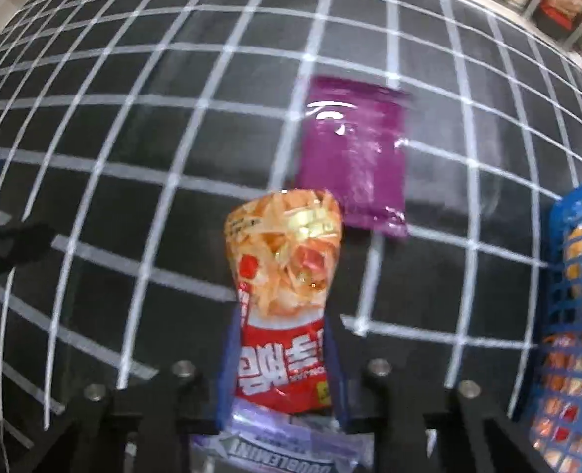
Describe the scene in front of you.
Several small packaged items lie on a dark surface with a pale grid pattern, including a shiny purple packet and a red and orange wrapper with white lettering. The dark fingers of my gripper reach in from the bottom, near a purplish wrapper, and part of a blue, patterned item shows at the right edge.
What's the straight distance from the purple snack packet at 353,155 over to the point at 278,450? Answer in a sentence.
I get 12.2 cm.
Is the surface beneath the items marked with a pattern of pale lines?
Yes, it has a pale grid.
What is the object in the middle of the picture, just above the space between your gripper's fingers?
It is a small, shiny red and orange wrapper with white lettering.
